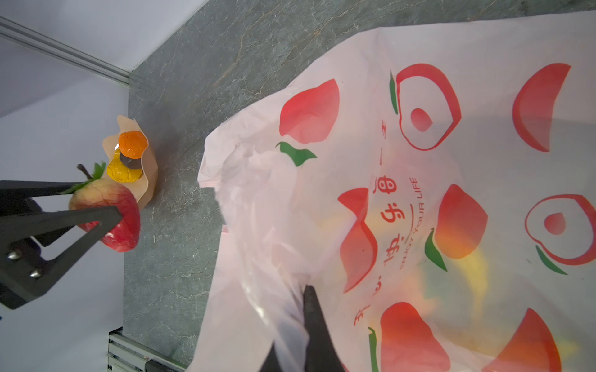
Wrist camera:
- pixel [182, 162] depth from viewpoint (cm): 45.0
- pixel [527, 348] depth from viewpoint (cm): 15.5
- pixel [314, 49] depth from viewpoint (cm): 30.3
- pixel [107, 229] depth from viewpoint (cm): 17.5
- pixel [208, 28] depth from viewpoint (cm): 44.1
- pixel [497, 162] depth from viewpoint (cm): 18.5
